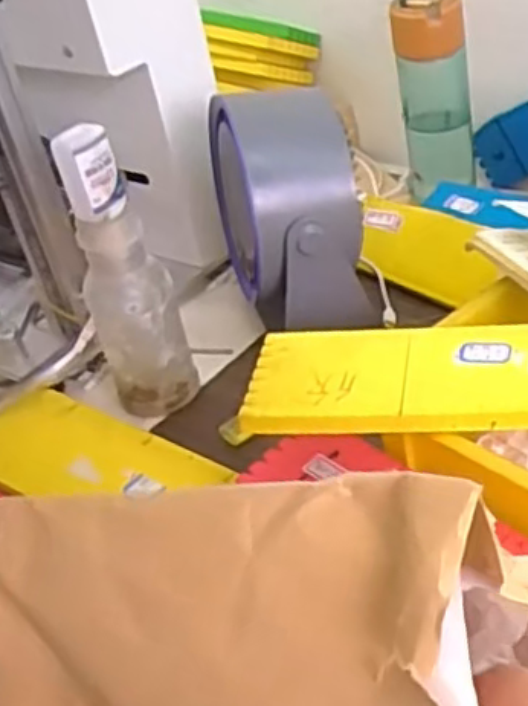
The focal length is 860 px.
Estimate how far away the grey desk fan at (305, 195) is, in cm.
62.3
